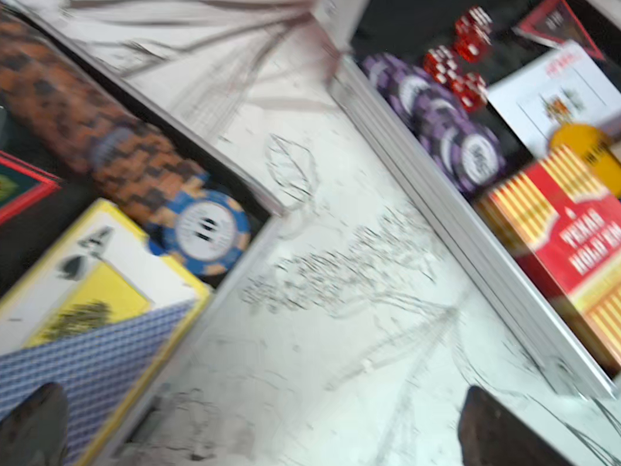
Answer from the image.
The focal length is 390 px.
Input: To reach the yellow button, how far do I go left or right, up or down, forward or back?
Output: 196 millimeters right, 2 millimeters up, 167 millimeters forward
